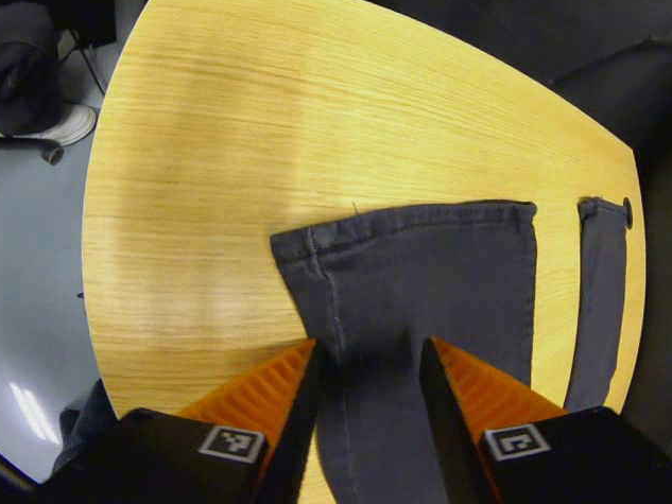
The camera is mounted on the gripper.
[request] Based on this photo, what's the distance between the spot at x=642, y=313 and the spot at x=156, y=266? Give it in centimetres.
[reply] Approx. 69.6 centimetres.
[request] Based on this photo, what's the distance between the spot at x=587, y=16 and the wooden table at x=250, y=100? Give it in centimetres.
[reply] Approx. 62.6 centimetres.
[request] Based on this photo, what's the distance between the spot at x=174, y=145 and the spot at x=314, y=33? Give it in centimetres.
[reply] Approx. 10.8 centimetres.
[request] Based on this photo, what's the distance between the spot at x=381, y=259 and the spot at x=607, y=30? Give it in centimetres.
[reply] Approx. 64.7 centimetres.
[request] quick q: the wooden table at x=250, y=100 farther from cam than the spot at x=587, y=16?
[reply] No.
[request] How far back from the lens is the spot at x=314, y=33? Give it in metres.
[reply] Approx. 0.153 metres.
